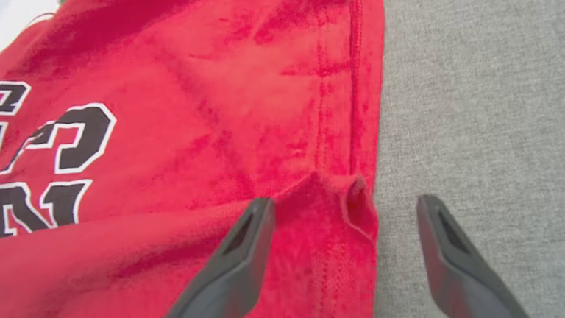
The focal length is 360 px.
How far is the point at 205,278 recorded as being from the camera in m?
0.079

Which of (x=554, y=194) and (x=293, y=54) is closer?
(x=554, y=194)

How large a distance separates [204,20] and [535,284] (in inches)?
8.30

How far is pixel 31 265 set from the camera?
0.175m

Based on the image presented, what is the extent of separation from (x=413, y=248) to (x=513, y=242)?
0.035m

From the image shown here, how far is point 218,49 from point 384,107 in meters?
0.100

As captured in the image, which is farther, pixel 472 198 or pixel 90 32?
pixel 90 32

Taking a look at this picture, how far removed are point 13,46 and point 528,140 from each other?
1.200 feet

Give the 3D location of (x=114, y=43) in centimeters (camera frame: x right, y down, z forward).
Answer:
(-10.6, -7.3, 24.9)

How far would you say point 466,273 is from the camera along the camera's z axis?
72mm

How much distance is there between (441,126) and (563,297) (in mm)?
75

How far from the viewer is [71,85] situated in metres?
0.250

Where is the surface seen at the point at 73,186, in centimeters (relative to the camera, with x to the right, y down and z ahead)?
(-10.7, 1.5, 20.1)

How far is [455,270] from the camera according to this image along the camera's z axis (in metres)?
0.074

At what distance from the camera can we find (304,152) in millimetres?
158

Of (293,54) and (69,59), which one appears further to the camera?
(69,59)

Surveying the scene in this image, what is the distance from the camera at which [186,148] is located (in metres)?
0.187

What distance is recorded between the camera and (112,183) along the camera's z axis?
0.632 ft

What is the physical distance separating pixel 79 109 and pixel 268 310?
16.8 centimetres

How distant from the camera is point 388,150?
0.148 m

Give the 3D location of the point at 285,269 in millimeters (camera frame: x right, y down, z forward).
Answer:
(1, 41, 135)

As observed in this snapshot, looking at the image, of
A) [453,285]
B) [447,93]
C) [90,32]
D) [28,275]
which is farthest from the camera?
[90,32]

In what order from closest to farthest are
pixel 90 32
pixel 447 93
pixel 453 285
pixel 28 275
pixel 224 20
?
pixel 453 285, pixel 447 93, pixel 28 275, pixel 224 20, pixel 90 32
